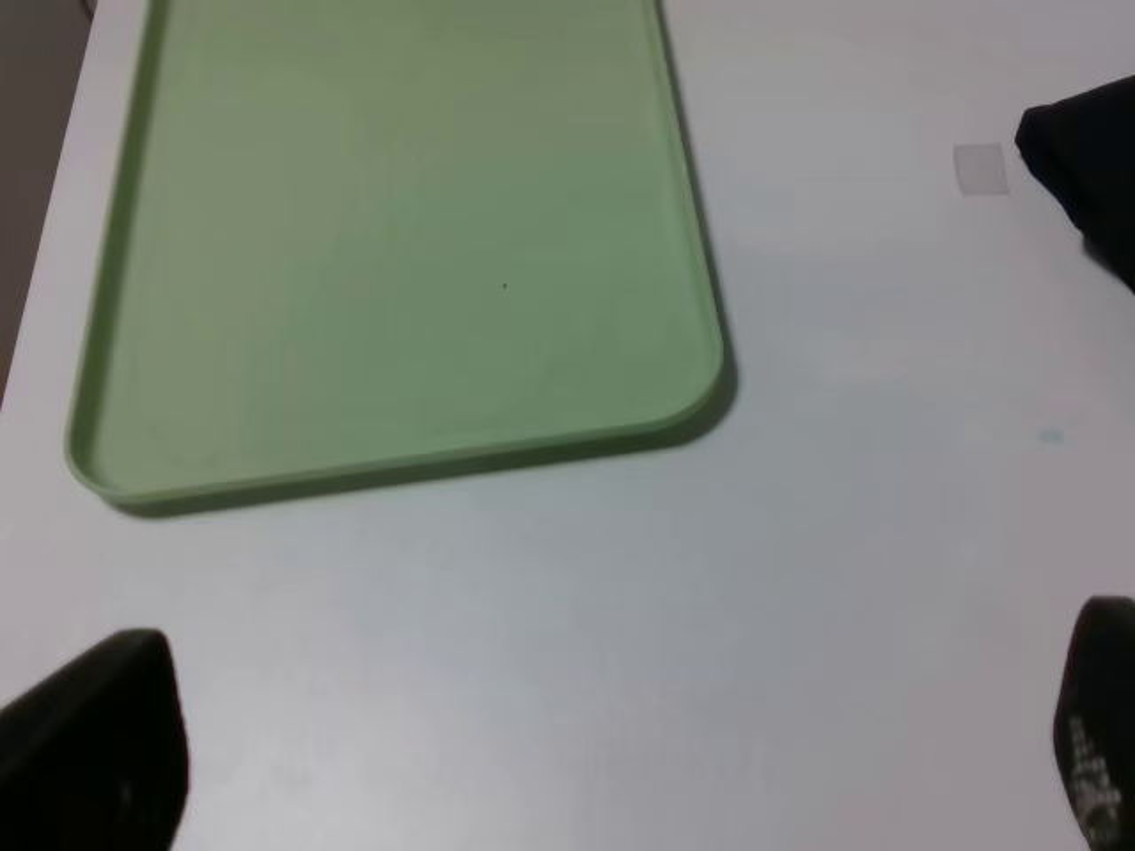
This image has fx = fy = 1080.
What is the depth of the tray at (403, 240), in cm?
48.4
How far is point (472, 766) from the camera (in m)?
0.36
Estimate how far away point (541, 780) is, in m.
0.35
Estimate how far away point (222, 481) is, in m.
0.42
